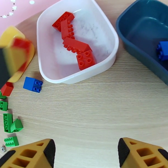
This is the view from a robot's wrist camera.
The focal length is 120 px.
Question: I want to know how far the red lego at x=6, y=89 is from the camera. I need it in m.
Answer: It's roughly 0.315 m from the lens.

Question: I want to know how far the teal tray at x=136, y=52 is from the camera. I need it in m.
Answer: It's roughly 0.179 m from the lens.

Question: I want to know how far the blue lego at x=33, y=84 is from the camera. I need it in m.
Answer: It's roughly 0.265 m from the lens.

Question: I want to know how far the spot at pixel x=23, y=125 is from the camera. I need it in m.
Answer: It's roughly 0.291 m from the lens.

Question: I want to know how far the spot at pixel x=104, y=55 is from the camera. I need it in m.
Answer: It's roughly 0.249 m from the lens.

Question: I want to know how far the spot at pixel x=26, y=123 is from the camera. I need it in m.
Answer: It's roughly 0.287 m from the lens.

